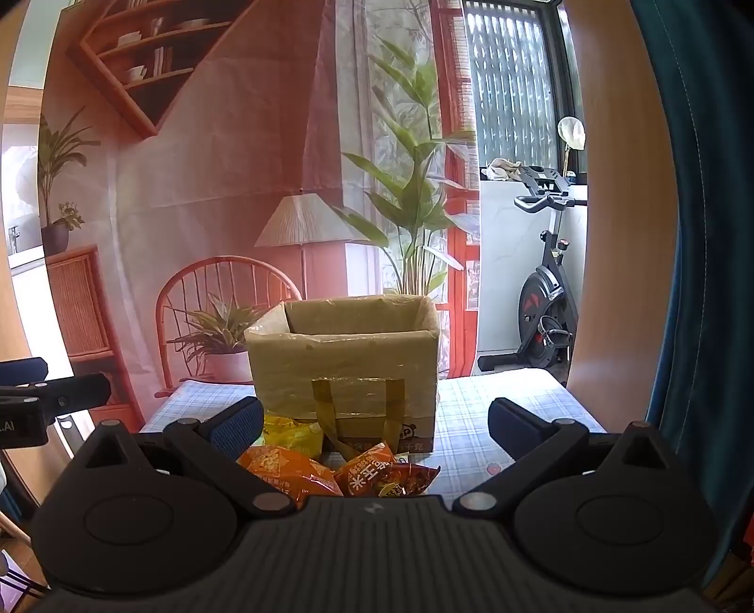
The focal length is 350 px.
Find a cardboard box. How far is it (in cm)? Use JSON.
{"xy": [357, 343], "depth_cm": 49.3}
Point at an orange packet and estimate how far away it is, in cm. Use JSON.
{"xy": [289, 471], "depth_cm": 32.3}
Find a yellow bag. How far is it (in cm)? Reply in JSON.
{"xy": [299, 437], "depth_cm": 50.6}
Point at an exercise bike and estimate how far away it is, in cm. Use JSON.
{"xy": [548, 345], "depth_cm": 111.6}
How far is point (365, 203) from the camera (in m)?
0.84
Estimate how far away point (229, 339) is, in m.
0.85
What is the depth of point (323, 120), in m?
0.75
